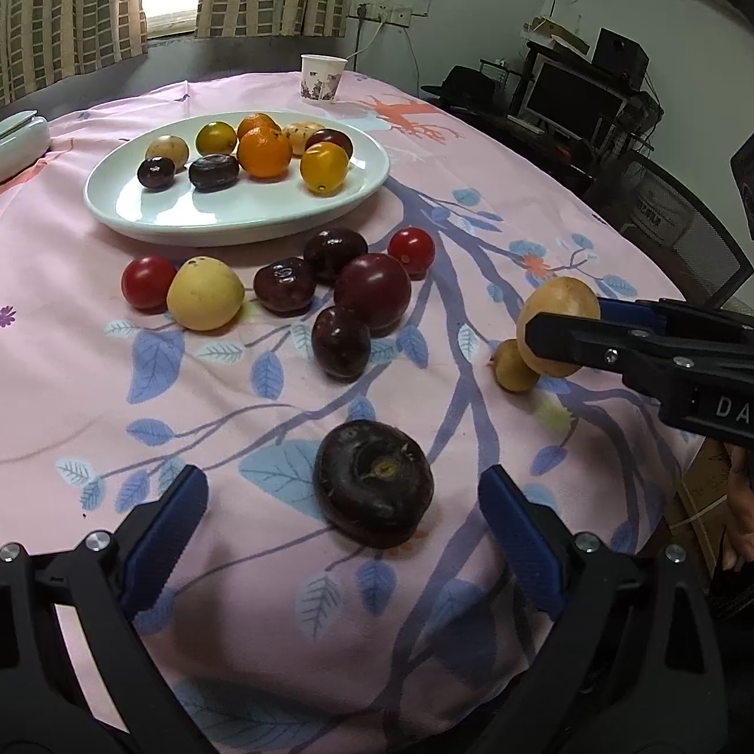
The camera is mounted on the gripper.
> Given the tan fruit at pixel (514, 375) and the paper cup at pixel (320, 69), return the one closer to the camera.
The tan fruit
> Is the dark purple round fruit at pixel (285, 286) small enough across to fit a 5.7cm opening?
Yes
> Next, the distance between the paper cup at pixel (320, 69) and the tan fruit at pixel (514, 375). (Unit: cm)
51.9cm
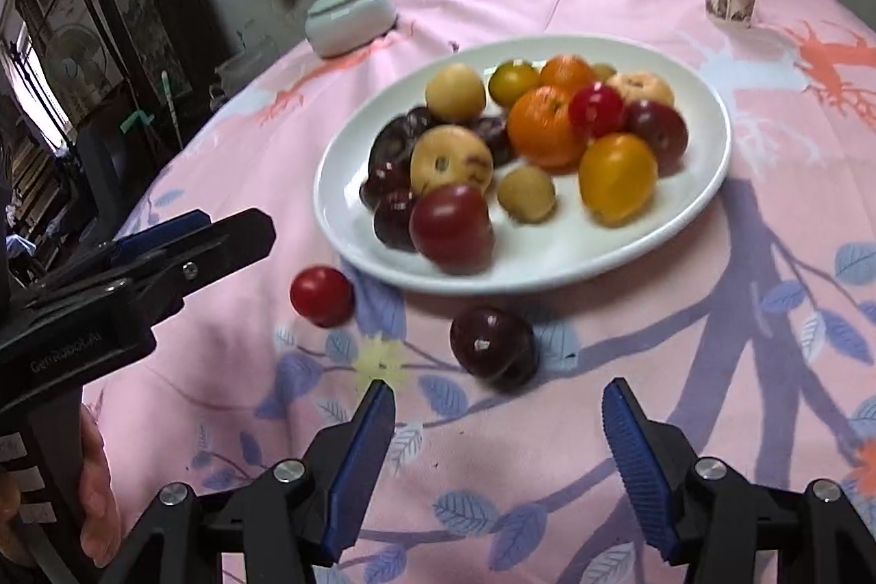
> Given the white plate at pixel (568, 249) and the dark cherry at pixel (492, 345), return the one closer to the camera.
The dark cherry
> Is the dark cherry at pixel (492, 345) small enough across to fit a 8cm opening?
Yes
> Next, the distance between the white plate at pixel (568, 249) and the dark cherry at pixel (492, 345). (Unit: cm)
7.0cm
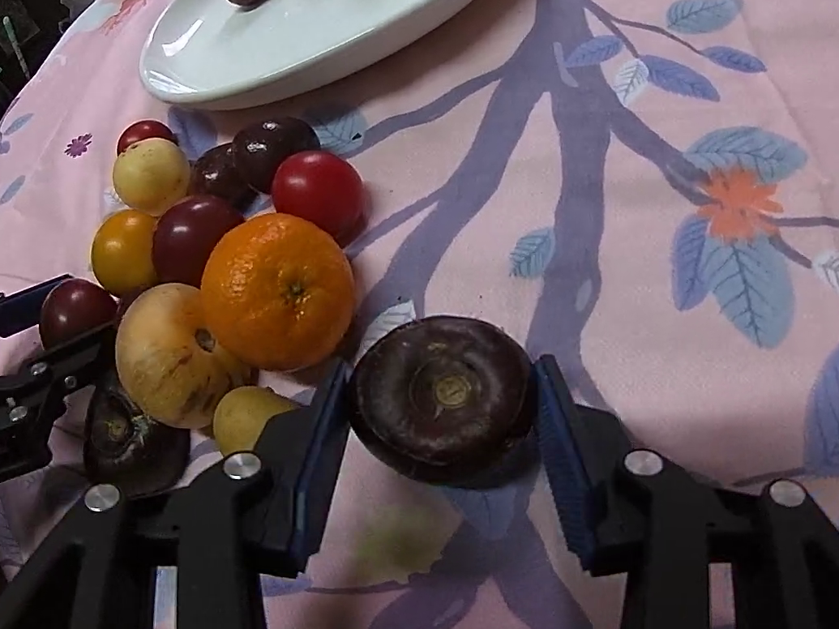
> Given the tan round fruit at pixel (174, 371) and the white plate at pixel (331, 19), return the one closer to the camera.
The tan round fruit
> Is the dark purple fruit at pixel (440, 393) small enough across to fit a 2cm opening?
No
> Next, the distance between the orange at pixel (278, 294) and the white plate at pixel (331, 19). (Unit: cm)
19.0cm
